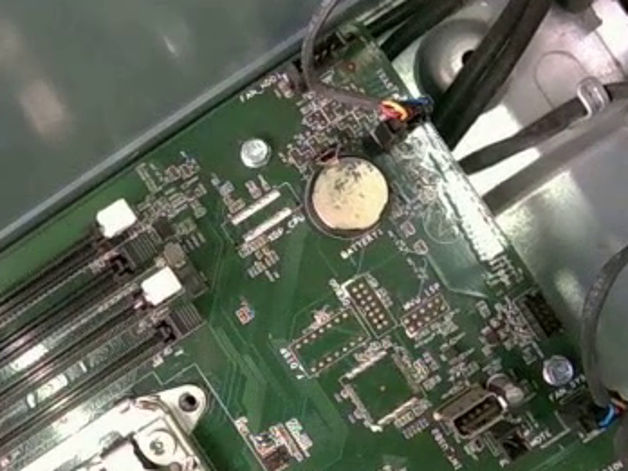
| the point at (273, 419) depth value | 7.5 in |
| the point at (161, 405) observed depth | 7.3 in |
| the point at (139, 376) or the point at (605, 150) in front | the point at (139, 376) |
| greater camera distance (the point at (390, 426), the point at (44, 127)) | the point at (390, 426) |
| camera range to the point at (554, 249) | 8.6 in |
| straight-line distance the point at (605, 150) to the point at (273, 419) | 4.9 in |
| the point at (554, 249) to the point at (139, 376) straight line | 4.9 in |
| straight-line distance the point at (161, 405) to the point at (390, 426) | 2.5 in |
